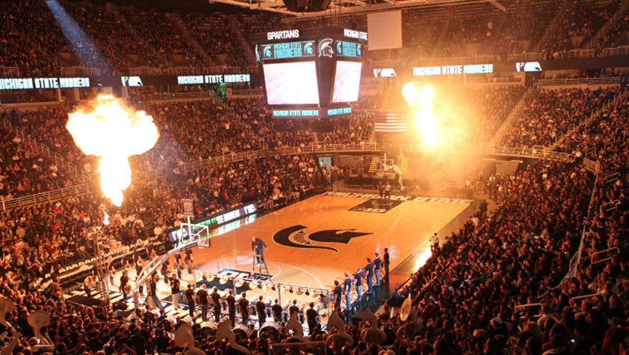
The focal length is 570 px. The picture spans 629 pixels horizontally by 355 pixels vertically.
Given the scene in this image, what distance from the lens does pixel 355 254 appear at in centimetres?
2339

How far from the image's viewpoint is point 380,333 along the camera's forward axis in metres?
8.75

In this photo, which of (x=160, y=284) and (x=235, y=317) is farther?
(x=160, y=284)

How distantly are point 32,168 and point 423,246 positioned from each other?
17921mm

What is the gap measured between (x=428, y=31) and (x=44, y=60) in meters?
27.5

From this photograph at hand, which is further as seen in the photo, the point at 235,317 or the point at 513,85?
the point at 513,85

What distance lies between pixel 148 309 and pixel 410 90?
92.3 feet

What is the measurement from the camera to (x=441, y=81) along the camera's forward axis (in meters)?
43.0

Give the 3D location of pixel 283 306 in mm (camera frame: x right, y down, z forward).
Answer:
(-995, 4109, 18141)

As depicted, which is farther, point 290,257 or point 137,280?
point 290,257

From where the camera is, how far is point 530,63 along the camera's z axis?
3603 cm

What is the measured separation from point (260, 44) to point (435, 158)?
17446 millimetres

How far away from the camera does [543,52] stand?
36.2 meters

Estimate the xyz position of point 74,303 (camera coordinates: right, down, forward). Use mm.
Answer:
(-7385, 3877, 17453)

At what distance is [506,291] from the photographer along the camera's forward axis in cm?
1148

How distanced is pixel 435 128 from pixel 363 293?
72.0 feet

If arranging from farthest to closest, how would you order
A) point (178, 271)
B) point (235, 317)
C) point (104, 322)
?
point (178, 271) → point (235, 317) → point (104, 322)

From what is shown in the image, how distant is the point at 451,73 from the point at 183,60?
18546mm

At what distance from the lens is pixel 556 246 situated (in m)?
13.7

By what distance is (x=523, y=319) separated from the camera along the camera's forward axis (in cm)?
906

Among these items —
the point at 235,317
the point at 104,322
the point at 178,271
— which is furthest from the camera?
the point at 178,271

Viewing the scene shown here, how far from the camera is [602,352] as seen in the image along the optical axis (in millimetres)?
6188

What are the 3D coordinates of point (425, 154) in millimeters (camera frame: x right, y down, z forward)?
(7402, -1538, 37750)
